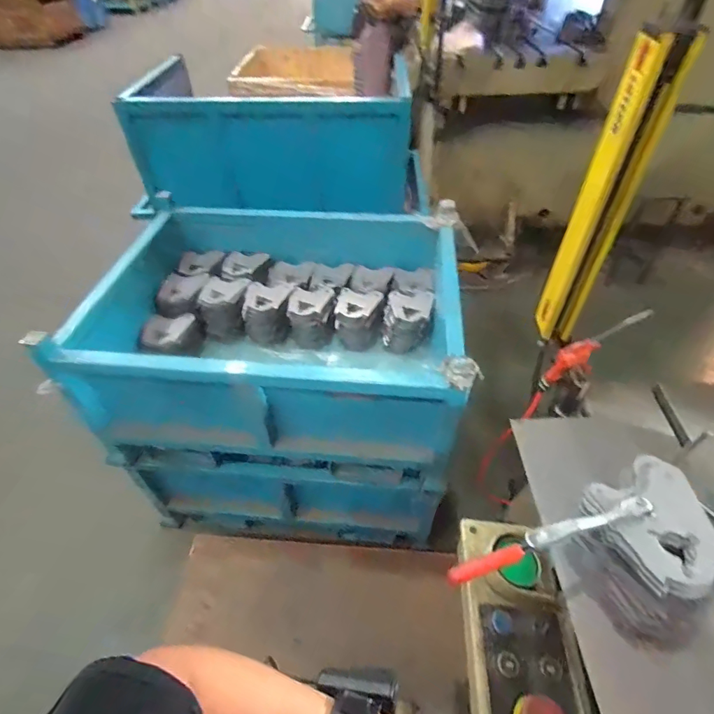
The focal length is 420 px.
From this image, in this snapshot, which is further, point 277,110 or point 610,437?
point 277,110

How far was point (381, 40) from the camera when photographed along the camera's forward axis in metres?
2.140

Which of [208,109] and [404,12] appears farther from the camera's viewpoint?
[404,12]

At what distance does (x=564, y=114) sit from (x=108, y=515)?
9.117ft

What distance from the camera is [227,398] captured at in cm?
116.3

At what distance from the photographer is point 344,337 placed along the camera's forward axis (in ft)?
4.355

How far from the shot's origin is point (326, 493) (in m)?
1.339

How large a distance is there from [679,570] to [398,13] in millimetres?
2510

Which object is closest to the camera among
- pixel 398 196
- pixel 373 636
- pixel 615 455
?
pixel 615 455

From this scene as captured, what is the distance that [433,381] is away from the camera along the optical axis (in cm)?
85.3

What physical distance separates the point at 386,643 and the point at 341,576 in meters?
0.219

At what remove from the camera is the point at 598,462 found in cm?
69.3

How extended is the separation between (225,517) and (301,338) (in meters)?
0.647

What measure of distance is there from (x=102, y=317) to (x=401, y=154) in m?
1.156

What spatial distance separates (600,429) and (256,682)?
67.5cm

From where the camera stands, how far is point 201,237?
4.372ft

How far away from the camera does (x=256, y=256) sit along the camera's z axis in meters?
1.412

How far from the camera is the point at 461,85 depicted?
195.6cm

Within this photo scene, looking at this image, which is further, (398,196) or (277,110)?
(398,196)

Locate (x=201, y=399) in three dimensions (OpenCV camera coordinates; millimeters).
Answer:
(-423, 116, 1158)

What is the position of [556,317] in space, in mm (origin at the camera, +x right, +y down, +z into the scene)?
(370, -73, 787)

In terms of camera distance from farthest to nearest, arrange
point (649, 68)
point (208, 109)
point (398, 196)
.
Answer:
point (398, 196), point (208, 109), point (649, 68)

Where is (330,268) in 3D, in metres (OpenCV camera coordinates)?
(-0.089, -0.295, 1.425)
